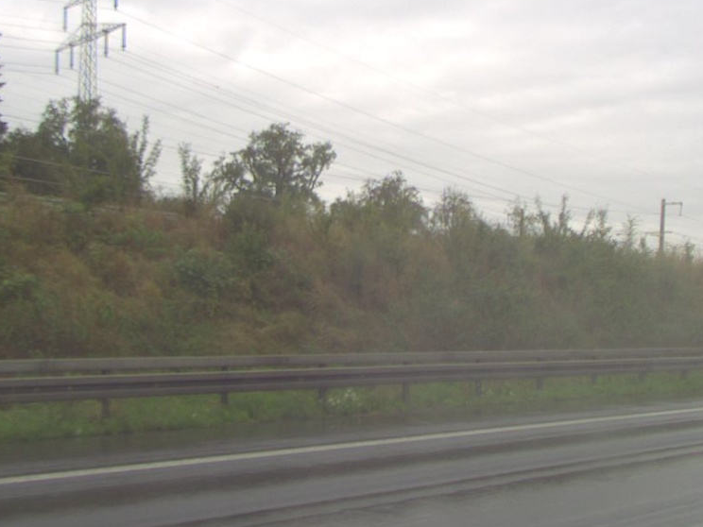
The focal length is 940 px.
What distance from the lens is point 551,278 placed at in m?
30.6

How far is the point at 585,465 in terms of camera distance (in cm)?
852

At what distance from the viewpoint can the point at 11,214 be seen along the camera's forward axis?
19.3 metres

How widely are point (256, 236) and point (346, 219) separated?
6.79 metres

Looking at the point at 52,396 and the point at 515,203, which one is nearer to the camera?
the point at 52,396

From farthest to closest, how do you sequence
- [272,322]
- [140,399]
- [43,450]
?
[272,322] → [140,399] → [43,450]

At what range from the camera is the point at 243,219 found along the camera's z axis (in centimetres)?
2316

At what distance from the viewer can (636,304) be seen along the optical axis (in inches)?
1150

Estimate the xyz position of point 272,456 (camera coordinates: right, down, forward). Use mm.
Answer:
(-838, 1982, 9858)

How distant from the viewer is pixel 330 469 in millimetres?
9098

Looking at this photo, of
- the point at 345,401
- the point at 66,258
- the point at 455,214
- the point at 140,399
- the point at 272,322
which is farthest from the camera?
the point at 455,214

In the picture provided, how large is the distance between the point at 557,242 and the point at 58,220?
16770 millimetres

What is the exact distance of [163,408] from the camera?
44.7 ft

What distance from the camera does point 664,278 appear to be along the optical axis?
109 ft

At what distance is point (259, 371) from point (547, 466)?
6.26 m

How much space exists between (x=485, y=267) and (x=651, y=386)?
8.12 m

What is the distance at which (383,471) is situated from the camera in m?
8.96

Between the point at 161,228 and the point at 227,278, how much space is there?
8.60 feet

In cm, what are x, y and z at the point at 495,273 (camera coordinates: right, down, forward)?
(433, 31, 2830)

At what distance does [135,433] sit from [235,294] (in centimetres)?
828

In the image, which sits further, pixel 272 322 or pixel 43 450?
pixel 272 322

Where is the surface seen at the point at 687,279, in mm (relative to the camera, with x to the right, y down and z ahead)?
(12979, 611, 36639)

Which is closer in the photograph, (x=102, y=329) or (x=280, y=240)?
(x=102, y=329)
